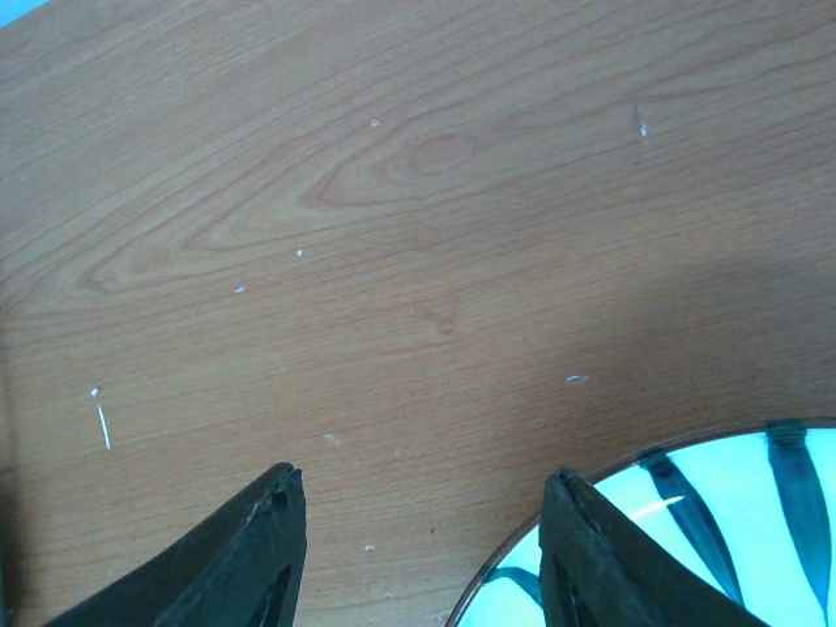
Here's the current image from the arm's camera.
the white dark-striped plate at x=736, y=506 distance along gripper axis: 0.020 m
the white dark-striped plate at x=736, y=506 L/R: Right
